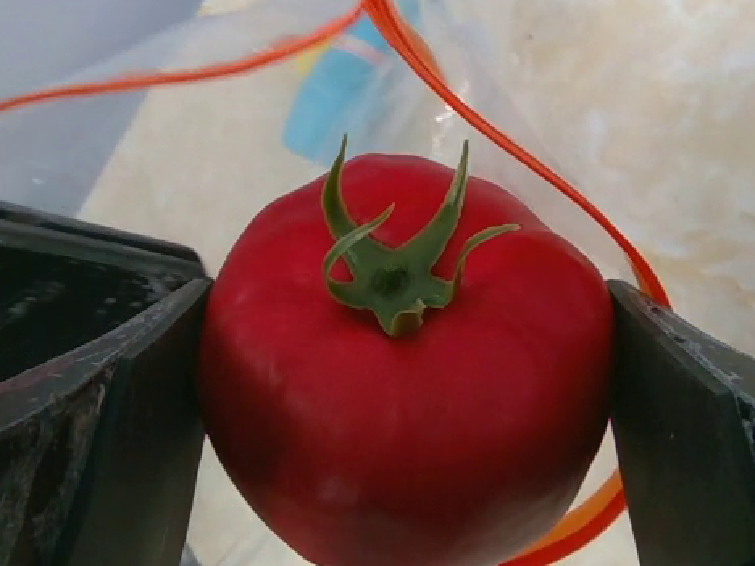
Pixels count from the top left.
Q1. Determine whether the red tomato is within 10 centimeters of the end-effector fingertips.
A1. yep

